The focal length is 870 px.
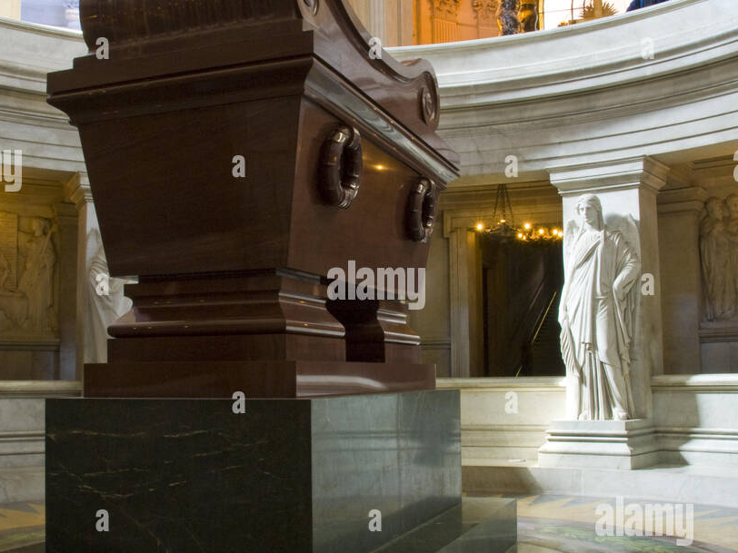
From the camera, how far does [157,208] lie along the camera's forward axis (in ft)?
9.94

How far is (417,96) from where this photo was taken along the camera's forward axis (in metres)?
4.06

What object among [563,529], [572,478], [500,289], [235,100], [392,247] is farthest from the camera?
[500,289]

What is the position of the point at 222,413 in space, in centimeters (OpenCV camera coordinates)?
(-45, 43, 267)

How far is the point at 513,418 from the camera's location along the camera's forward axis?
9.23 m

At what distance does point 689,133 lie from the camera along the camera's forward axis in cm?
843

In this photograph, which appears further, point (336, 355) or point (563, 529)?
point (563, 529)

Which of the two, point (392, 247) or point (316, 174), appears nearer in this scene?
point (316, 174)

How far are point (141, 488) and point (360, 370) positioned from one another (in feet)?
3.07

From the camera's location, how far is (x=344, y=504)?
2.76 m

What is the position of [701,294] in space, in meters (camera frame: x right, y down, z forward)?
(4.03, 0.22, 10.50)

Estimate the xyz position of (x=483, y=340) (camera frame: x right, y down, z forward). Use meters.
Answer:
(1.68, 0.96, 12.76)

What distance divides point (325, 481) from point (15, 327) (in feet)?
31.1

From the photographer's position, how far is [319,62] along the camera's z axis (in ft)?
9.07

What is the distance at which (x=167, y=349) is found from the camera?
2977 mm

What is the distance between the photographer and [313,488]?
255 cm

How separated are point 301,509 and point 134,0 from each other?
179 centimetres

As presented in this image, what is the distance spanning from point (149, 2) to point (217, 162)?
1.93ft

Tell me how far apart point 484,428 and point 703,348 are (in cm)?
313

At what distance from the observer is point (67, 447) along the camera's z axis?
2865mm

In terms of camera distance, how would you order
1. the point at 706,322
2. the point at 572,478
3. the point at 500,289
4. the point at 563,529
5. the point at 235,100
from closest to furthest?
the point at 235,100 → the point at 563,529 → the point at 572,478 → the point at 706,322 → the point at 500,289

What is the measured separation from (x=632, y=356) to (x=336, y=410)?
628 centimetres

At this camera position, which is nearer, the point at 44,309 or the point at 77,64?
the point at 77,64
